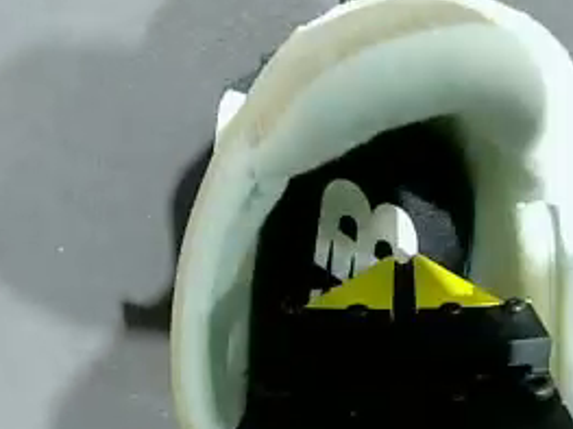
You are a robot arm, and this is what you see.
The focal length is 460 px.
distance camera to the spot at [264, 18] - 15.7 cm
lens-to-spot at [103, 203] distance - 16.6 cm
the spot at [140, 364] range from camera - 17.4 cm
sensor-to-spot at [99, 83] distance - 16.0 cm
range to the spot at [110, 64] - 15.9 cm
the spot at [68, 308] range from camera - 17.1 cm
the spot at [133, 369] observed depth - 17.4 cm
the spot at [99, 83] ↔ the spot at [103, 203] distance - 4.4 cm
